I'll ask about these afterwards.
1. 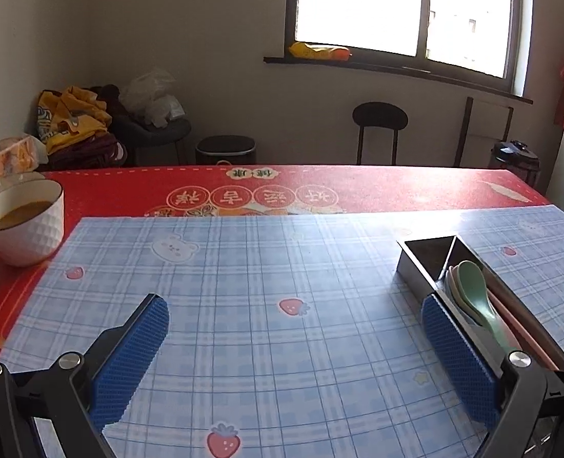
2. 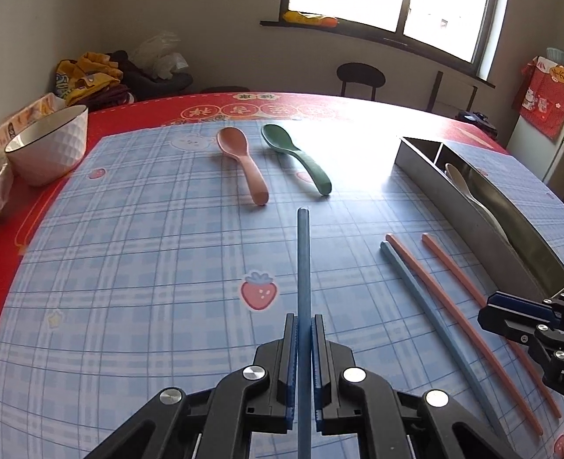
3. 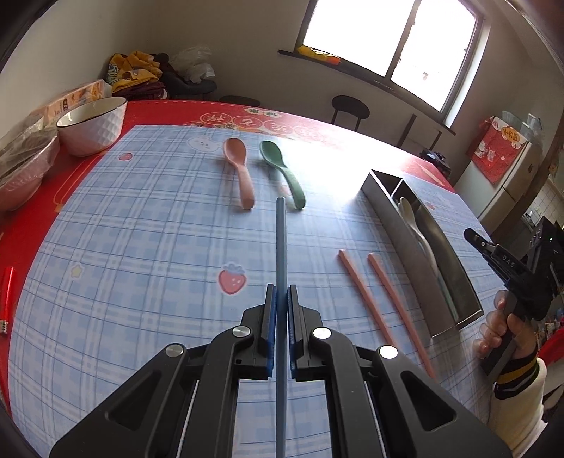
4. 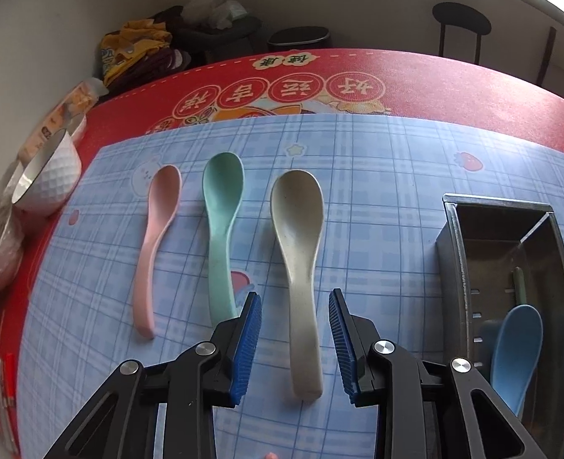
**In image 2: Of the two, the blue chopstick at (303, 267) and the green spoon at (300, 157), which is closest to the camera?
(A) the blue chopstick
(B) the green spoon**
A

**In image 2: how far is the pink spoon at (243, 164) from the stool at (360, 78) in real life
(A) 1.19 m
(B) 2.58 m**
A

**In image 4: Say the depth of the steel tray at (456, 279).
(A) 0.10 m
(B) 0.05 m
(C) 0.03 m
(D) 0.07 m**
A

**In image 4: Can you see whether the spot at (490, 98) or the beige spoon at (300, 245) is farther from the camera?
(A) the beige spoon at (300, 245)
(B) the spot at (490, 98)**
B

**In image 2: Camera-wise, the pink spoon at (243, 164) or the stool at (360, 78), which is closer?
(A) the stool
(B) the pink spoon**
B

